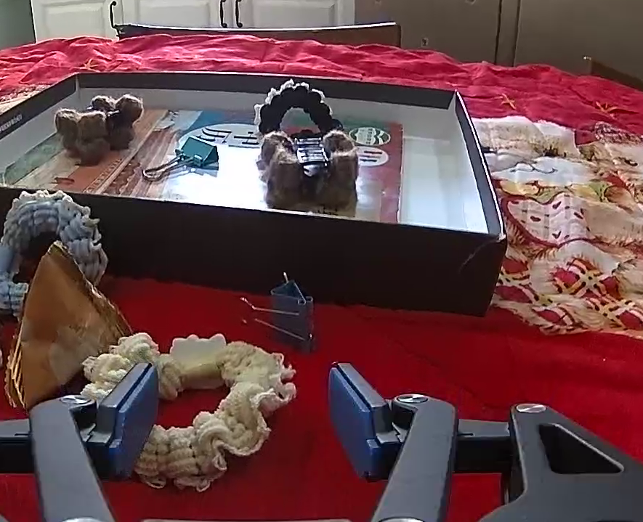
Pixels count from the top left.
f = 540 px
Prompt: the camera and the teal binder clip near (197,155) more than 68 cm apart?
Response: no

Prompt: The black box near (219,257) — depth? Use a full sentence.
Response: The estimated depth of the black box near (219,257) from the camera is 22.9 cm.

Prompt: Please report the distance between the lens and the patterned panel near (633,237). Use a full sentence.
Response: In this image, the depth of the patterned panel near (633,237) is roughly 29.5 cm.

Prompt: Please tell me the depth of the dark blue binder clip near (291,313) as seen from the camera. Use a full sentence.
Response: The estimated depth of the dark blue binder clip near (291,313) from the camera is 20.4 cm.

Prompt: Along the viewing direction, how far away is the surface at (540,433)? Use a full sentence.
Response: The surface at (540,433) has a depth from the camera of 8.5 cm.

